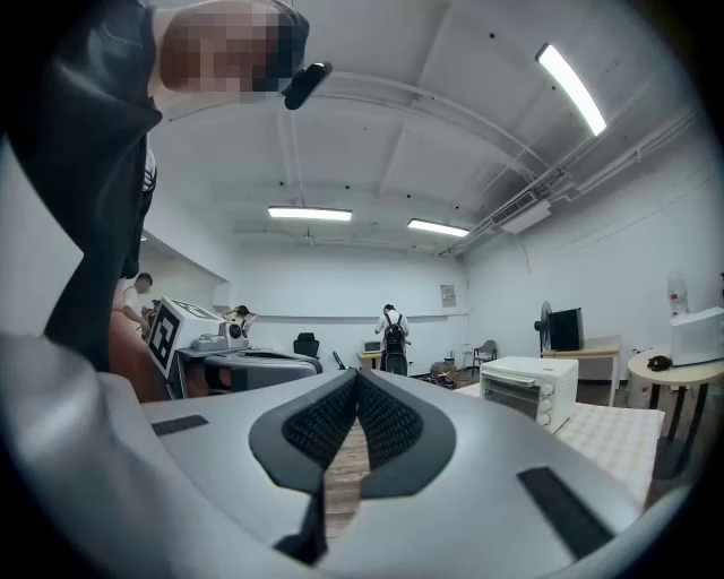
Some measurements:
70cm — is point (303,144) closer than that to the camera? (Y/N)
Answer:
N
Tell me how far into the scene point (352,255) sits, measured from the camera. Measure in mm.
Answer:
Its depth is about 3757mm.
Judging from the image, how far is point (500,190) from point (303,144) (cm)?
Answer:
About 324.6cm apart.
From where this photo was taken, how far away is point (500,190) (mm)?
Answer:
2304mm, roughly.
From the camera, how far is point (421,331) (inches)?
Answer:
It's roughly 147.9in from the lens.
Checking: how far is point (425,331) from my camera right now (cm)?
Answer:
Roughly 377.1cm from the viewpoint.
